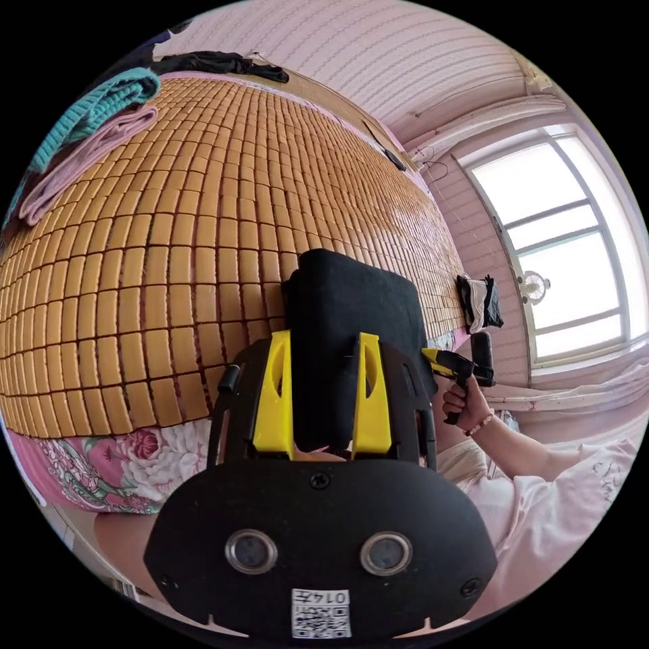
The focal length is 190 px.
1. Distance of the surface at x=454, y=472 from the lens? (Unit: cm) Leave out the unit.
31.2
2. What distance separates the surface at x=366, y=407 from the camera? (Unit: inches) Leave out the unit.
3.0
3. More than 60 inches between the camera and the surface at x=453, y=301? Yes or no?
no
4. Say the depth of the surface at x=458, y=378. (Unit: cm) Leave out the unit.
28.6
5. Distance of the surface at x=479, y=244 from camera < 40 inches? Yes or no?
no
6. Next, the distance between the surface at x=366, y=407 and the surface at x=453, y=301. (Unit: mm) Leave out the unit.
838
